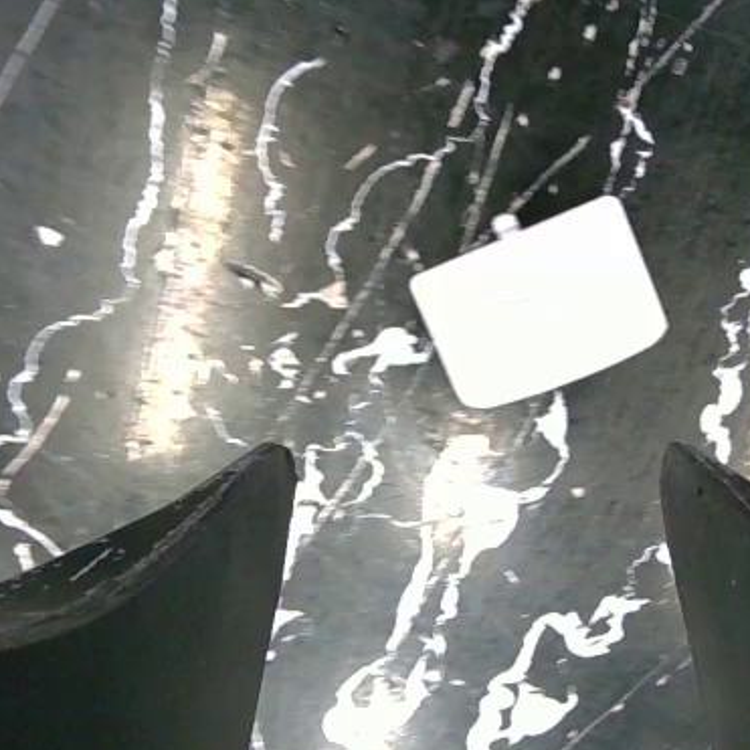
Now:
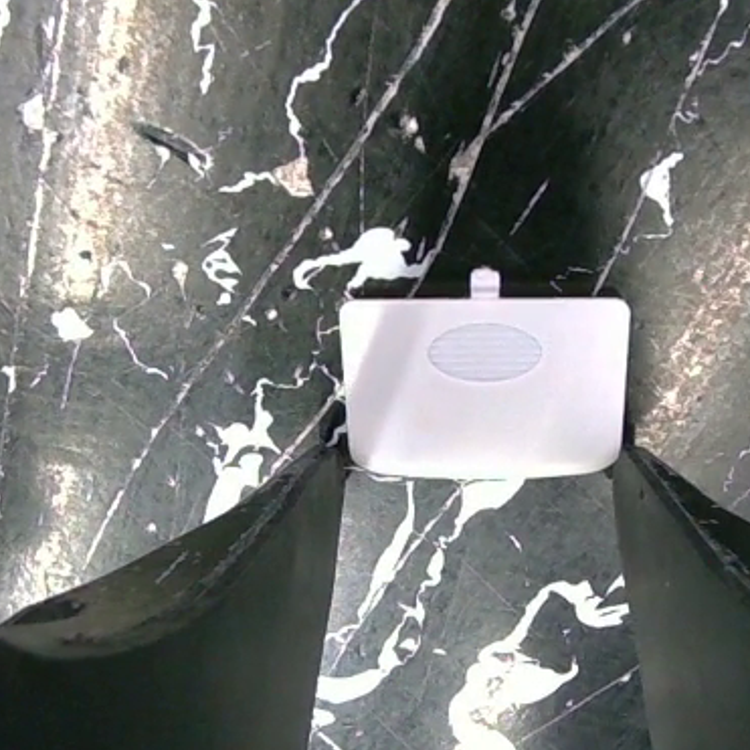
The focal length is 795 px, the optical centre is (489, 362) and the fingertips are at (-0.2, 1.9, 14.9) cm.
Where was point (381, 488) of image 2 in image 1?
[402, 532]
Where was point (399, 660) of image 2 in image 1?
[426, 691]
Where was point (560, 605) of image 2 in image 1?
[553, 636]
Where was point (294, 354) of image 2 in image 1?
[335, 424]
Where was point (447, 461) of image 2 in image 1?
[449, 502]
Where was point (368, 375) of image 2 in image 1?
[389, 437]
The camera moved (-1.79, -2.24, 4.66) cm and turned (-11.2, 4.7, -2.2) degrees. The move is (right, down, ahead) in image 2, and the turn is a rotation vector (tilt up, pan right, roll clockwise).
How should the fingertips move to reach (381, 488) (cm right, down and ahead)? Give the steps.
Same point in image 1: (402, 532)
Lens distortion: small
Corrected for the turn = (402, 532) rotated by (11.2, -4.7, 2.2) degrees = (334, 370)
Parallax in y = 370 - 488 = -118 px
Pixels from centre = 370 - 362 = 8 px
Depth = (focal length * move down - pixels from centre * move ahead) / parallax = (795 * (-2.24) - 8 * 4.66) / (-118) = (-1780.8 - 37.28) / (-118) = -1818.08 / (-118) = 15.4 cm
Right of the camera = (x - centre x) * depth / focal length = (381 - 489) * 15.4 / 795 = -2.1 cm
Down from the camera = (y - centre y) * depth / focal length = (488 - 362) * 15.4 / 795 = 2.4 cm
From the fingertips = (right, down, depth) - fingertips = (-2.1, 2.4, 15.4) - (-0.2, 1.9, 14.9) = (-1.9, 0.5, 0.5) cm
Between the fingers? yes
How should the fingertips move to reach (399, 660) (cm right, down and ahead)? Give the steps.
Same point in image 1: (426, 691)
Lens distortion: small
Corrected for the turn = (426, 691) rotated by (11.2, -4.7, 2.2) degrees = (356, 519)
Parallax in y = 519 - 660 = -141 px
Pixels from centre = 519 - 362 = 157 px
Depth = (focal length * move down - pixels from centre * move ahead) / parallax = (795 * (-2.24) - 157 * 4.66) / (-141) = (-1780.8 - 731.62) / (-141) = -2512.42 / (-141) = 17.8 cm
Right of the camera = (x - centre x) * depth / focal length = (399 - 489) * 17.8 / 795 = -2.0 cm
Down from the camera = (y - centre y) * depth / focal length = (660 - 362) * 17.8 / 795 = 6.7 cm
From the fingertips = (right, down, depth) - fingertips = (-2.0, 6.7, 17.8) - (-0.2, 1.9, 14.9) = (-1.8, 4.8, 2.9) cm
Between the fingers? no
